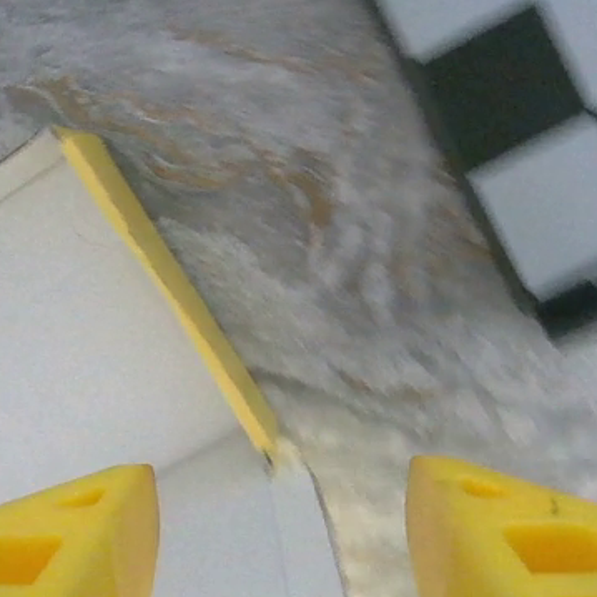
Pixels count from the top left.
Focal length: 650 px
Would the part of the chequered board seen at [591, 5] be in the half of this photo touching the neighbouring image if the neighbour went on the right?
Answer:
yes
Would the narrow yellow strip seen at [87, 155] get closer to the centre if the camera's view shifted left?
Answer:
yes
Placing a thin print of this photo face up on a lightbox and looking down, which side would the narrow yellow strip appear on: right or left?
Answer:
left
